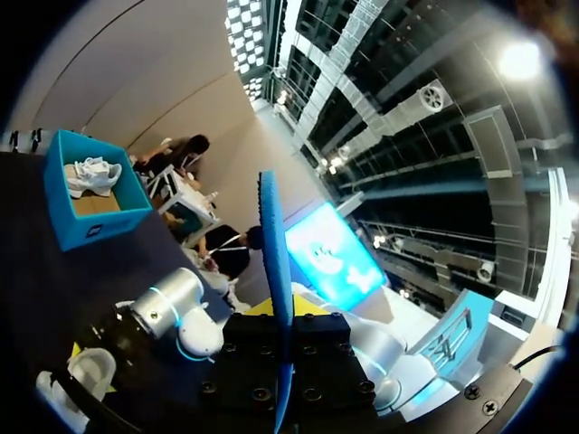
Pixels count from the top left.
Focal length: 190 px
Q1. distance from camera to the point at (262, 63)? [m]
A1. Its depth is about 5.20 m.

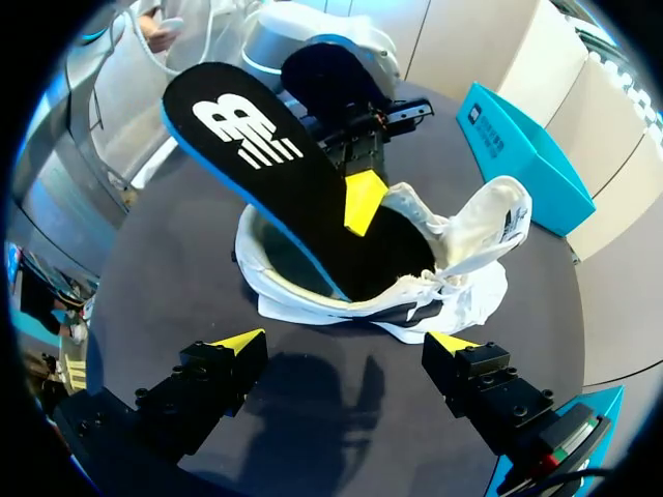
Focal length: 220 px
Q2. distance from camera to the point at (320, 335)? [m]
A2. Its depth is about 0.21 m.

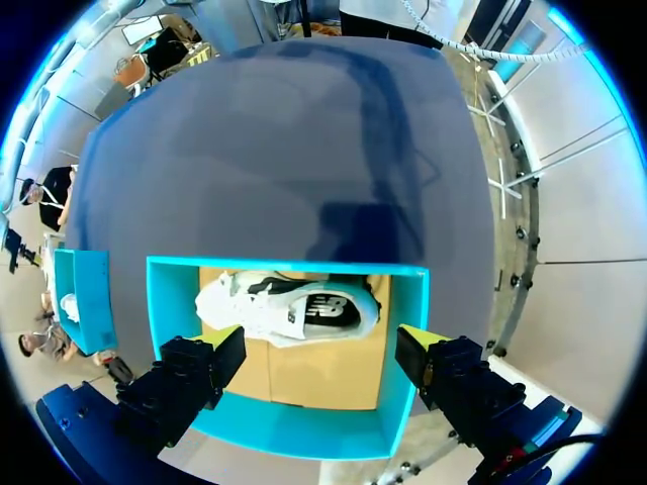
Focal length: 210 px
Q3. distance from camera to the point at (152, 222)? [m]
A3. Its depth is about 0.39 m.

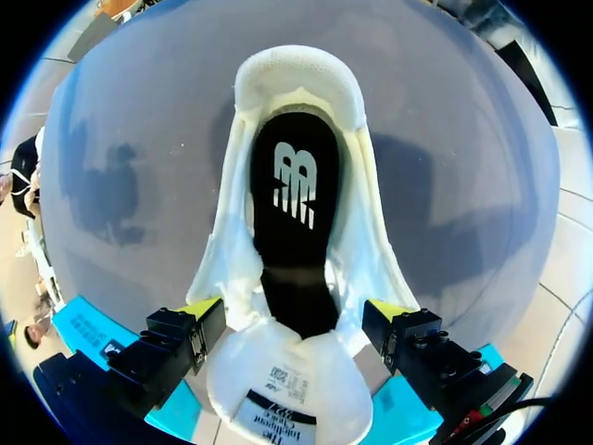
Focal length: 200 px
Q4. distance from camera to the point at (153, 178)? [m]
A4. Its depth is about 0.17 m.

